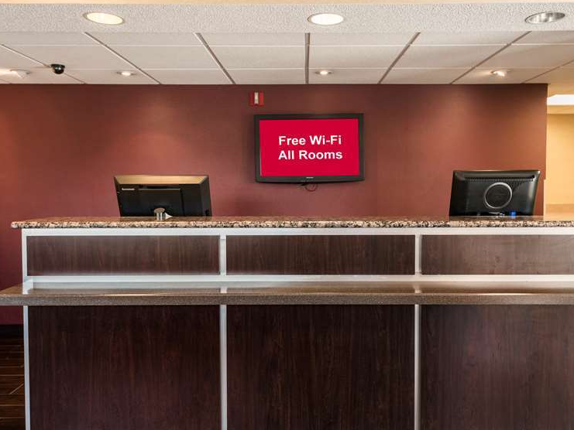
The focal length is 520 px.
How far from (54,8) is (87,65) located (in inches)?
79.7

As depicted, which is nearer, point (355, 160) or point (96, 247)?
point (96, 247)

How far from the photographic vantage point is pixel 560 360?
2504mm

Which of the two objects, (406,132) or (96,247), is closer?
(96,247)

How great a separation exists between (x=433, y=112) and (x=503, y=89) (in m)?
0.77

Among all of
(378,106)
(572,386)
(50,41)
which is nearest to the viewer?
(572,386)

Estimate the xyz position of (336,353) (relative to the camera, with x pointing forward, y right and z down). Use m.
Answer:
(2.59, 0.25, 0.69)

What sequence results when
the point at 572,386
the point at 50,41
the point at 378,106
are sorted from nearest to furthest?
the point at 572,386 → the point at 50,41 → the point at 378,106

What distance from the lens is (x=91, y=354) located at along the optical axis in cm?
265

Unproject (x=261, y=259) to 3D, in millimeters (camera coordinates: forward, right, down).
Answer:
(2708, -128, 229)

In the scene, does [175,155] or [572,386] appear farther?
[175,155]

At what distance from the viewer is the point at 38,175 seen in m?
5.61

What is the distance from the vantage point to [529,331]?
2521 millimetres

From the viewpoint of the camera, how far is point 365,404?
258cm

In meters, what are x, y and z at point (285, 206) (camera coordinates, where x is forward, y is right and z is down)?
(5.58, -0.01, -0.09)

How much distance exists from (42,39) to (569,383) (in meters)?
3.97

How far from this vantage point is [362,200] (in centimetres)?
552

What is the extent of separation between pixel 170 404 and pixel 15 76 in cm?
390

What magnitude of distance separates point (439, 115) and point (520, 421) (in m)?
3.58

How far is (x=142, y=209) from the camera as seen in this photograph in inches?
130

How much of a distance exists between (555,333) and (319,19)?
2050 millimetres

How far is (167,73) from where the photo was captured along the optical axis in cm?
500

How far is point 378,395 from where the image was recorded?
257cm
